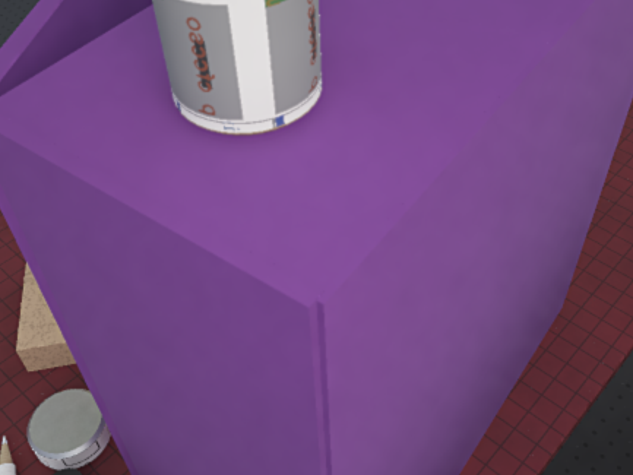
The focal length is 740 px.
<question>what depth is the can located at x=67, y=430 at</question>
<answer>809mm</answer>
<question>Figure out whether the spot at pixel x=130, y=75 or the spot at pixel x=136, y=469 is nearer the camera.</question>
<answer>the spot at pixel x=130, y=75</answer>
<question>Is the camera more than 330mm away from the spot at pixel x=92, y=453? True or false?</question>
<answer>true</answer>
